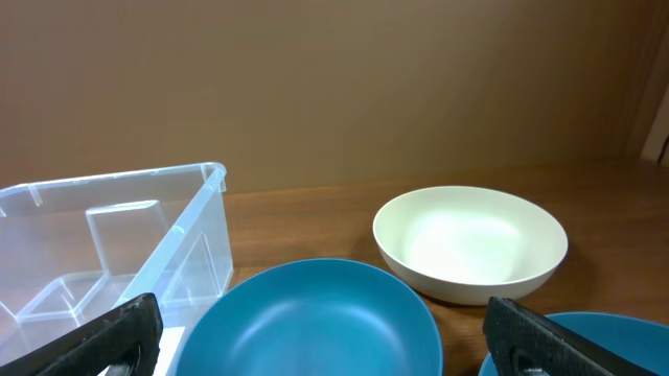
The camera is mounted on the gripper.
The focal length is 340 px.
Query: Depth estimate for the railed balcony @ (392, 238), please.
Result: This photo doesn't show any railed balcony.
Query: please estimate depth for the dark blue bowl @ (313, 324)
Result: 32.7 cm
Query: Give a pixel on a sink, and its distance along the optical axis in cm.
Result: No sink in view, so I can't say.
